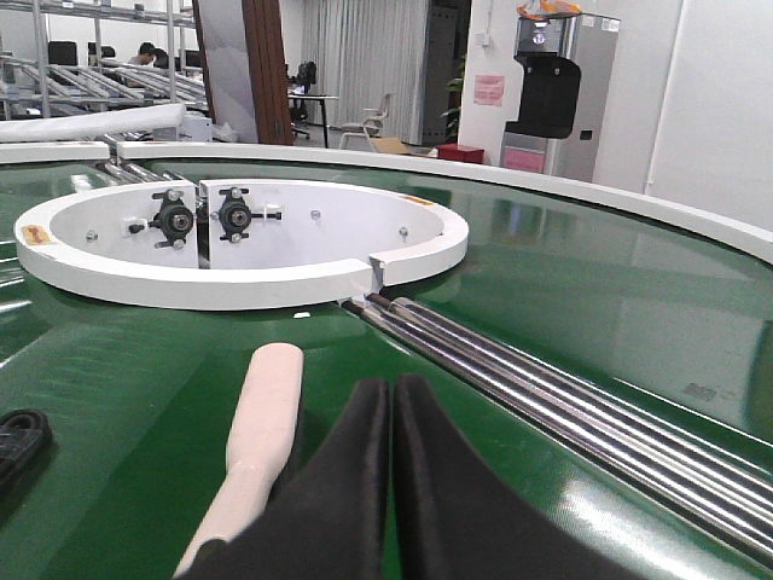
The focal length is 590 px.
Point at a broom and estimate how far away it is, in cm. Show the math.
Location: (261, 421)
Edge pixels: (226, 457), (277, 475)
Size in pixels = sqrt((277 - 226)^2 + (475 - 457)^2) = 54 px
Actual size: about 3.0 cm
Depth = focal length * actual size / size in pixels = 590 * 3.0 / 54 = 32.8 cm
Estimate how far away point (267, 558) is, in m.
0.06
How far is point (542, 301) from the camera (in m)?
0.74
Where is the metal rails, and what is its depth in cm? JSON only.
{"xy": [544, 399], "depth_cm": 50.6}
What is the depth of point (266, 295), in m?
0.63
